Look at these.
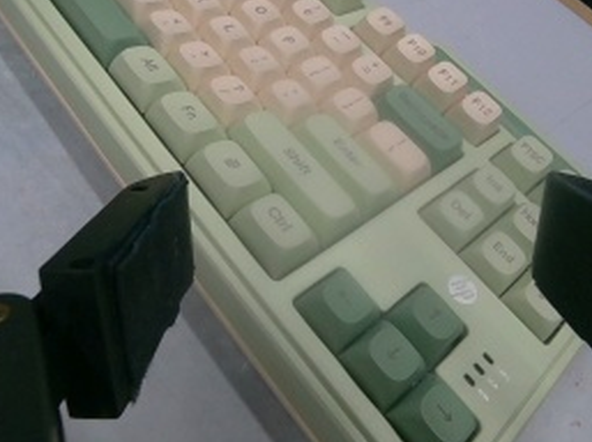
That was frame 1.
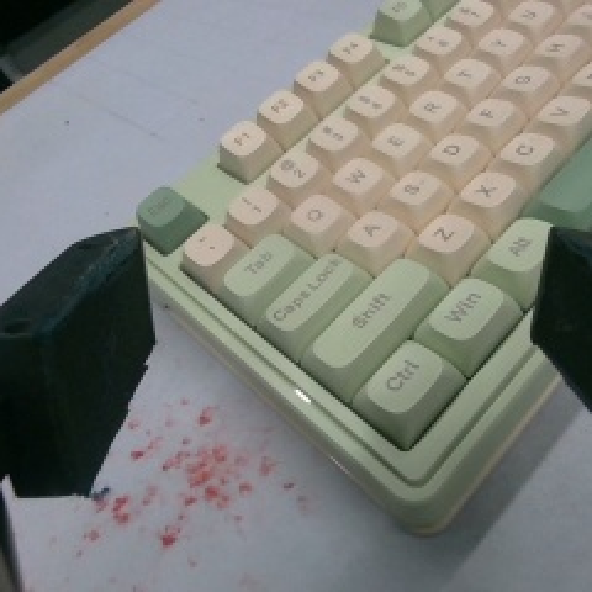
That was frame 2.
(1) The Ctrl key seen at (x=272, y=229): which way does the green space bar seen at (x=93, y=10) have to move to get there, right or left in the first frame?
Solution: Right
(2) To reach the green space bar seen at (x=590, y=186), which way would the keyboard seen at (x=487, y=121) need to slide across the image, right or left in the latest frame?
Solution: Right
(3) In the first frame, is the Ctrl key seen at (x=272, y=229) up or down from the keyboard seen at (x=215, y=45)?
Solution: Down
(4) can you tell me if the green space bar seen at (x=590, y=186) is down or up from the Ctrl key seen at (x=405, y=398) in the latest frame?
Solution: Up
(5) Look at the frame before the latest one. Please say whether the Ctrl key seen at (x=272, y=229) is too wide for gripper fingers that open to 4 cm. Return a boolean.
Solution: False
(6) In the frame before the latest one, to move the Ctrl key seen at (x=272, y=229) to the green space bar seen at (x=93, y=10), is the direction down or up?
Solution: Up
